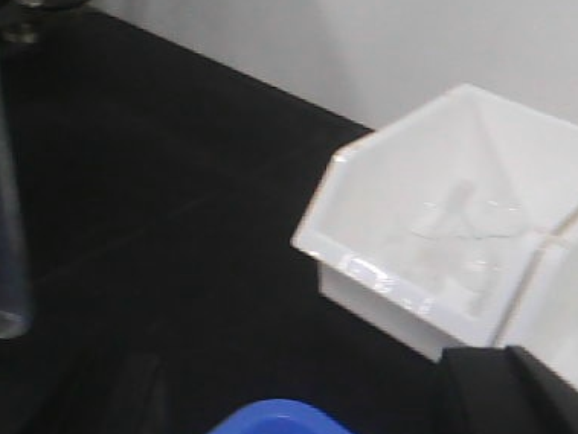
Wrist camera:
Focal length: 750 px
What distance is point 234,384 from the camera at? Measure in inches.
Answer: From the lens, point 234,384 is about 20.6 in away.
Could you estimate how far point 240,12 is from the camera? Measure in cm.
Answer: The distance from the camera to point 240,12 is 89.9 cm.
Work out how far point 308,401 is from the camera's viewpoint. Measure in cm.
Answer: The depth of point 308,401 is 51.4 cm.
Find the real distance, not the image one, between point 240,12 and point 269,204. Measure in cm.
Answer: Point 240,12 and point 269,204 are 29.7 cm apart.
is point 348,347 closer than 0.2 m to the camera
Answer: No.
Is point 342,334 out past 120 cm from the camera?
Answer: No.
